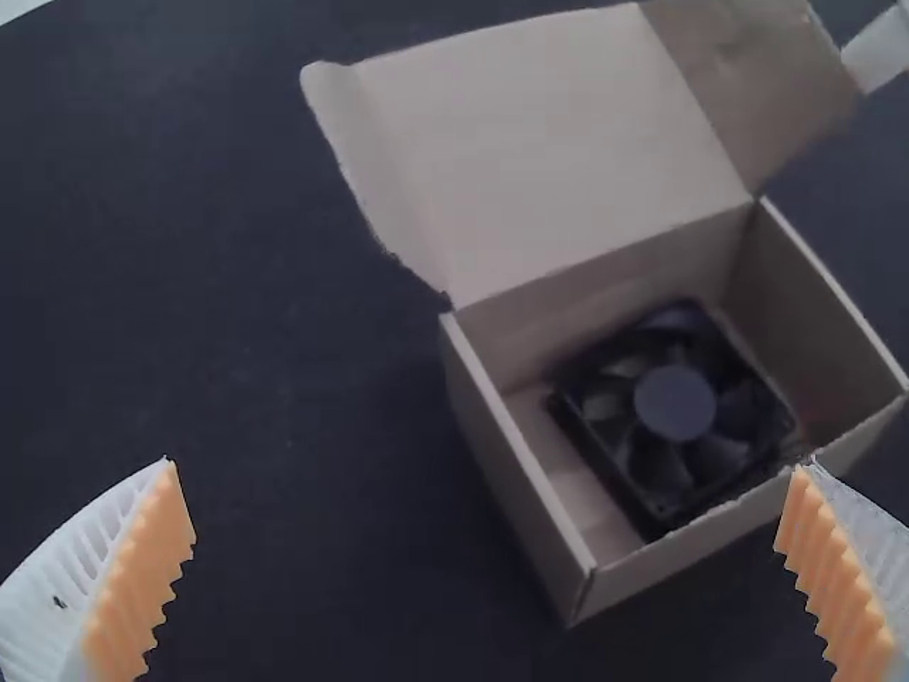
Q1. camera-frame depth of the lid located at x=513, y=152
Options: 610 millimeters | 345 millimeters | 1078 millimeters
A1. 345 millimeters

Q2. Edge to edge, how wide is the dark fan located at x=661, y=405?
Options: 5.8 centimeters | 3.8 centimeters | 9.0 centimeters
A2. 9.0 centimeters

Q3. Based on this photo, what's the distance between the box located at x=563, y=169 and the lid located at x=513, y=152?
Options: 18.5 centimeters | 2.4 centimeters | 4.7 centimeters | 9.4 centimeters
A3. 2.4 centimeters

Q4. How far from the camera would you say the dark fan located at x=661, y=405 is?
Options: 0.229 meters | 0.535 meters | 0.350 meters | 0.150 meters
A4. 0.350 meters

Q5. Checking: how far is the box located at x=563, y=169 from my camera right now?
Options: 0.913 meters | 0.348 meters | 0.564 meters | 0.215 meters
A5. 0.348 meters

